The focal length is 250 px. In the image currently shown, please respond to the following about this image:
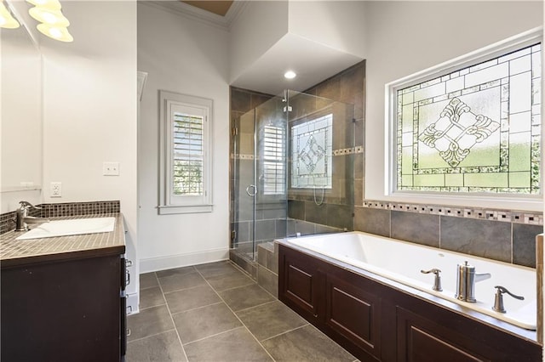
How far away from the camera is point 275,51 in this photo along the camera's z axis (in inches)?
105

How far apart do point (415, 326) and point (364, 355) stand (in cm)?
46

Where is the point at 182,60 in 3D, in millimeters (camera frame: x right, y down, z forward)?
(-1183, -1587, 3326)

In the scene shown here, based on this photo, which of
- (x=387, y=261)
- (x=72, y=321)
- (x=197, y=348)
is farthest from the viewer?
(x=387, y=261)

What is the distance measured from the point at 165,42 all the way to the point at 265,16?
1.38 m

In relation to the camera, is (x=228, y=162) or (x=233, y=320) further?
(x=228, y=162)

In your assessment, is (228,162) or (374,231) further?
(228,162)

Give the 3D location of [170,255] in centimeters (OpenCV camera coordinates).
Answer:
(-131, 96, 325)

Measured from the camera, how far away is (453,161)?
86.7 inches

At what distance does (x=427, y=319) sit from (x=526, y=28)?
2.02 metres

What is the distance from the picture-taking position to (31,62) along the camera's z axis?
5.42 ft

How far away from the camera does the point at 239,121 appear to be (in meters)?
3.70

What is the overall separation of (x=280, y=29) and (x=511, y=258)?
2.65m

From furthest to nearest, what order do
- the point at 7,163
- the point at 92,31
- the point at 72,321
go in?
the point at 92,31
the point at 7,163
the point at 72,321

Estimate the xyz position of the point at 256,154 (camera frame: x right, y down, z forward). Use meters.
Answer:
(-0.22, -0.38, 3.60)

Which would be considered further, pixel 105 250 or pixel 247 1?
pixel 247 1

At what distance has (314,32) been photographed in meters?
2.46

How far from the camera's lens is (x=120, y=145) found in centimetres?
210

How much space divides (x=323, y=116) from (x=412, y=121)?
1.10m

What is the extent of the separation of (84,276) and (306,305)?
158 cm

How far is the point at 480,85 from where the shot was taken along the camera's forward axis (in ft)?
6.66

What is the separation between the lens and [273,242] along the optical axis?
2633mm

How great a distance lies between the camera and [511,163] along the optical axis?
1.86m
